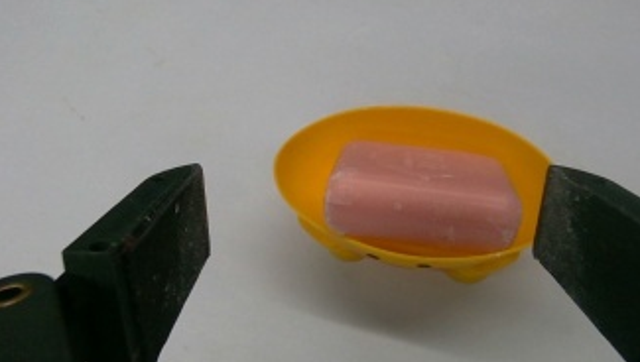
1. Tell me the distance from the viewpoint to the spot at [625, 248]. Tell me briefly.
Maybe 0.07 m.
2. which one closer to camera, the spot at [544, 16] or the spot at [87, 292]? Tell me briefly.
The spot at [87, 292] is closer.
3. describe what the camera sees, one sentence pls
A yellow-orange oval dish holding a pink rounded block that looks like a bar of soap sits on a plain light surface, with two dark gripper fingers at the sides of the view.
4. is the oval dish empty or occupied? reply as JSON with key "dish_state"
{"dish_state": "occupied"}
5. How far away does the orange soap dish @ [308, 174] sit from the point where this was shot? Tell me briefly.
Estimated at 0.21 m.
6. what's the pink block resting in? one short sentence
It's resting in the yellow-orange oval dish.
